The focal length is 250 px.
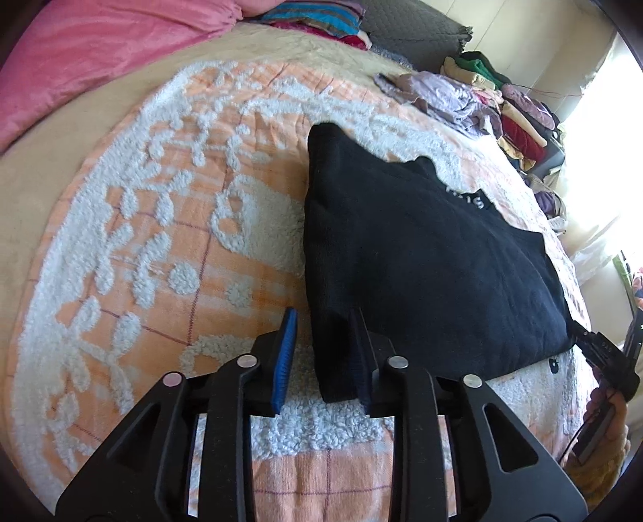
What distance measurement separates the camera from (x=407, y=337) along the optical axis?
0.132 m

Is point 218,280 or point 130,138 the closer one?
point 218,280

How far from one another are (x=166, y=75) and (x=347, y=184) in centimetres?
42.3

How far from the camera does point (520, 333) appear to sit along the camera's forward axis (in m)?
0.167

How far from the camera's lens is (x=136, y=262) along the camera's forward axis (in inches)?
4.96

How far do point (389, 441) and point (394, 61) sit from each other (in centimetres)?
178.2

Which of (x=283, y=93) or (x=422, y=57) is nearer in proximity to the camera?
(x=283, y=93)

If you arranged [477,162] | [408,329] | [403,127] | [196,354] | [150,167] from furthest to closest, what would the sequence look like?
[477,162] → [403,127] → [150,167] → [408,329] → [196,354]

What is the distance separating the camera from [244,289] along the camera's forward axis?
144 millimetres

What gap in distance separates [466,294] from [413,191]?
106 mm

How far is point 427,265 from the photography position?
16.4 cm

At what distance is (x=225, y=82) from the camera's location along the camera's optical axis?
28.4 centimetres

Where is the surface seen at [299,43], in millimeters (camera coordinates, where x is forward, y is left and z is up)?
(685, 84, 811)

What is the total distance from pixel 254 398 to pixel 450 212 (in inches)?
9.33

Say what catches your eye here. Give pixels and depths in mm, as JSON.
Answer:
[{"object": "folded black garment", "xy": [422, 261], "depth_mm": 164}]

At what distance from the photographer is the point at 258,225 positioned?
0.560 feet

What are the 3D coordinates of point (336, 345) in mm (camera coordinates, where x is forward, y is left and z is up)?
(117, -7, -44)

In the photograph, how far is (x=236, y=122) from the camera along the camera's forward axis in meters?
0.232
